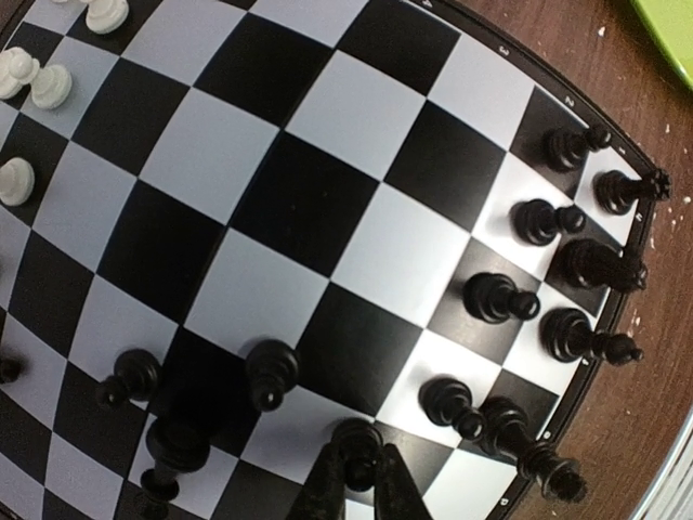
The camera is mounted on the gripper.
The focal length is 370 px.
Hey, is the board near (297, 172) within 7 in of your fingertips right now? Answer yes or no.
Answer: yes
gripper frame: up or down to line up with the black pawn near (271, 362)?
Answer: The gripper should go up.
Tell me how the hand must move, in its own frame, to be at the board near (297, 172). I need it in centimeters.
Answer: It's 1.8 cm left, 7.1 cm up and 3.8 cm forward.
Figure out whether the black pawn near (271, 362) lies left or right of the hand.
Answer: For the black pawn near (271, 362), it's left.
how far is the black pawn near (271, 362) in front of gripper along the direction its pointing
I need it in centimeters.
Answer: Around 1.1 cm forward.
